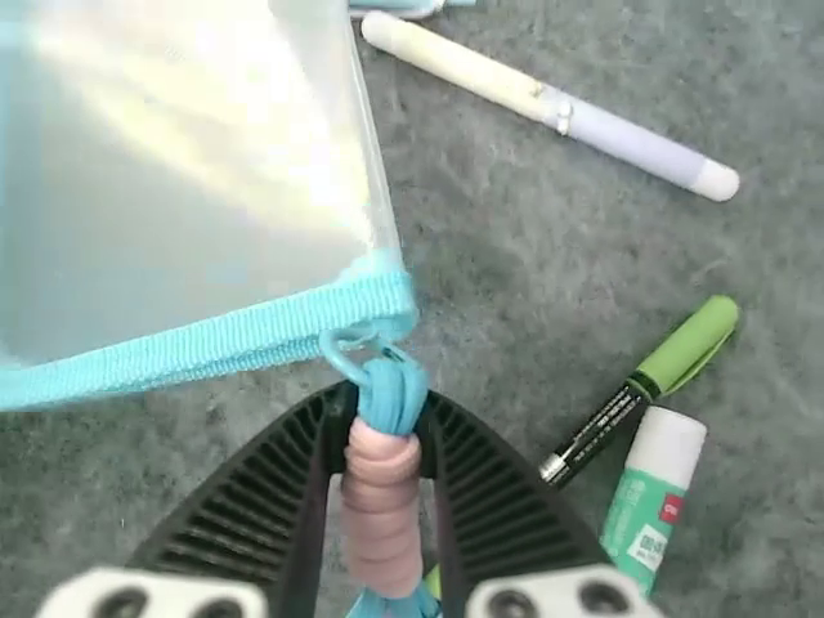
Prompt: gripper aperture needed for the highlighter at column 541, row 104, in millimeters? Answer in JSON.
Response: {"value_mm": 13}

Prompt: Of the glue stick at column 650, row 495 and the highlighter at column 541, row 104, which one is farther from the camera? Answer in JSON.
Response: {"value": "highlighter"}

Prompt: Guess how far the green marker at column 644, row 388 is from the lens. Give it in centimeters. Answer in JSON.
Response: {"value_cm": 19.9}

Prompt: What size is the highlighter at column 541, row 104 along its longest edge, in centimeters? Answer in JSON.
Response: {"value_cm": 15.2}

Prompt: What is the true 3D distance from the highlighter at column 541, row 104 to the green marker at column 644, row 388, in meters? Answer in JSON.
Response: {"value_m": 0.108}

